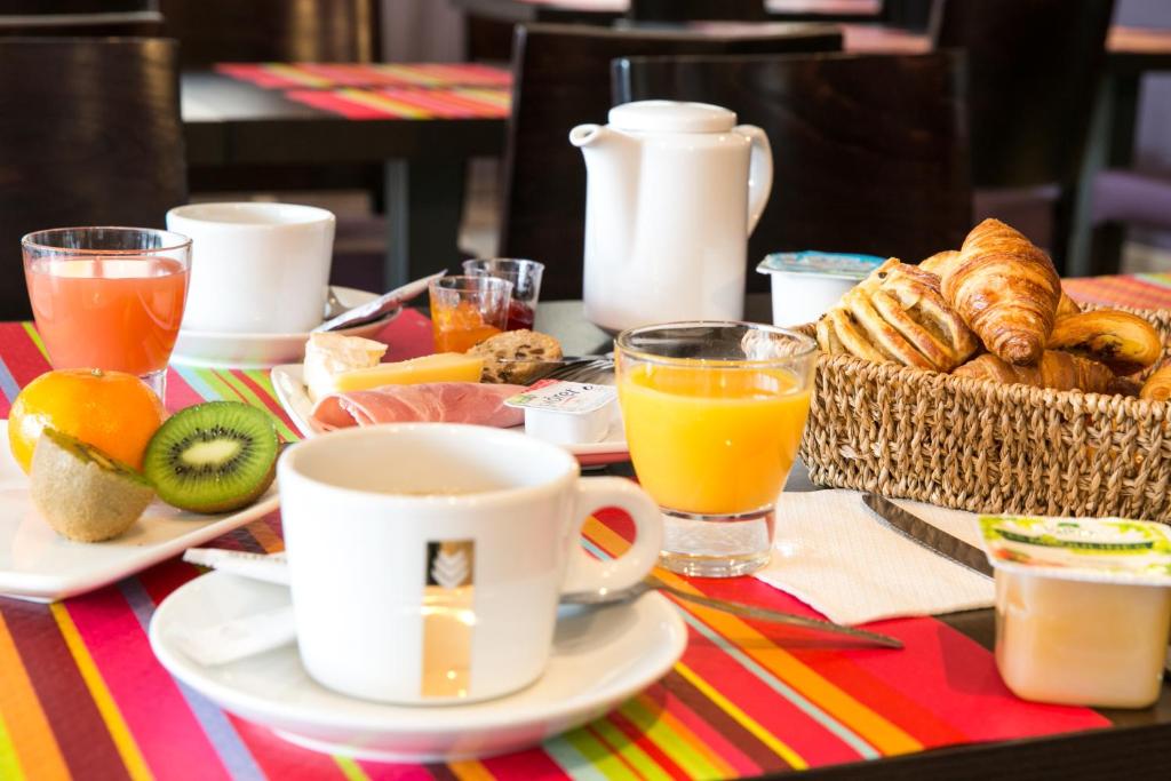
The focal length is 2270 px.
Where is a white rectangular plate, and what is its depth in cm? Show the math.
Position in the image: (305, 427)
Edges: (275, 388), (629, 454)
Span in pixels = √((629 − 275)² + (454 − 388)²) = 360 px
Physical span ≈ 15.2 cm
Depth = focal length × physical span ÷ span in pixels = 2270 × 15.2 ÷ 360 = 95.8 cm
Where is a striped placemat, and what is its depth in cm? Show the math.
Position in the image: (366, 74)
Edges: (215, 69), (510, 77)
Span in pixels = √((510 − 215)² + (77 − 69)²) = 295 px
Physical span ≈ 30.8 cm
Depth = focal length × physical span ÷ span in pixels = 2270 × 30.8 ÷ 295 = 237.0 cm
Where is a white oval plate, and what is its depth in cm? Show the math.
Position in the image: (417, 732)
Edges: (164, 667), (661, 676)
Span in pixels = √((661 − 164)² + (676 − 667)²) = 497 px
Physical span ≈ 14.9 cm
Depth = focal length × physical span ÷ span in pixels = 2270 × 14.9 ÷ 497 = 68.1 cm
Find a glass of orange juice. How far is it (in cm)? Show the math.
Position in the image: (714, 435)
Edges: (711, 323), (718, 575)
Span in pixels = √((718 − 711)² + (575 − 323)²) = 252 px
Physical span ≈ 9.1 cm
Depth = focal length × physical span ÷ span in pixels = 2270 × 9.1 ÷ 252 = 82.0 cm
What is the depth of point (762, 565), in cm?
81.2
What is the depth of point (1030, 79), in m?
2.518
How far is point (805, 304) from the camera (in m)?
1.101
